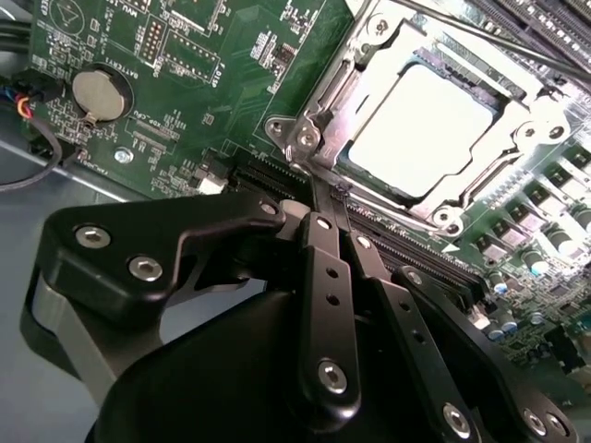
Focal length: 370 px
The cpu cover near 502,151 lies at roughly 14.5 centimetres from the camera.
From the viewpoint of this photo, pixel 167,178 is 16.7 centimetres away.
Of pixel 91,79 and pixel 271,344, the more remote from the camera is pixel 91,79.
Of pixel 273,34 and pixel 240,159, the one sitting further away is pixel 240,159.
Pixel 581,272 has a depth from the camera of 18.1 centimetres.
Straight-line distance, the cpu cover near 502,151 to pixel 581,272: 8.9 centimetres.
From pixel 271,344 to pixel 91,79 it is 12.3 centimetres.
